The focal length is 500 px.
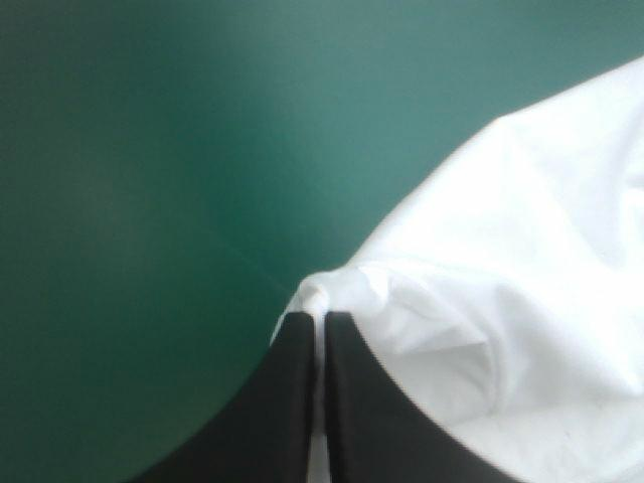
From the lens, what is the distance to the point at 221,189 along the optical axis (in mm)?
291

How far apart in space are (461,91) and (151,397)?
239 mm

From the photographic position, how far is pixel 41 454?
0.882 ft

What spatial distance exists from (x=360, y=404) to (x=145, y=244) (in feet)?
0.78

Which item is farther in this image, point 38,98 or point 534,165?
point 38,98

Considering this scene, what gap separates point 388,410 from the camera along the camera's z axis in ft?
0.25

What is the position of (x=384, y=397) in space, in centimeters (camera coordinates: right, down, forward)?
(1.1, 2.9, 8.0)

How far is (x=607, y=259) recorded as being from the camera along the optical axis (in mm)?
236

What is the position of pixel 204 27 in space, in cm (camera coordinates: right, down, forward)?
(-7.3, -12.2, 32.2)

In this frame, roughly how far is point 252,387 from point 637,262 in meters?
0.22

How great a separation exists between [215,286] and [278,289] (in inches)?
1.41

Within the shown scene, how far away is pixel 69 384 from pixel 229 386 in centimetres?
9.1

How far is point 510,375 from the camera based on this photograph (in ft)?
0.74

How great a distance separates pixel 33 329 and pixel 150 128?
135 mm

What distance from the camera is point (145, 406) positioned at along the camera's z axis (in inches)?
10.49

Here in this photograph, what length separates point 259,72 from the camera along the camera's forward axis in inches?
12.08

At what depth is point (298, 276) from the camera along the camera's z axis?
27.1 cm

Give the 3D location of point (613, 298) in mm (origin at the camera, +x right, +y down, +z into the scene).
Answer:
(136, 38, 232)

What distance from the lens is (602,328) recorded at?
226 millimetres
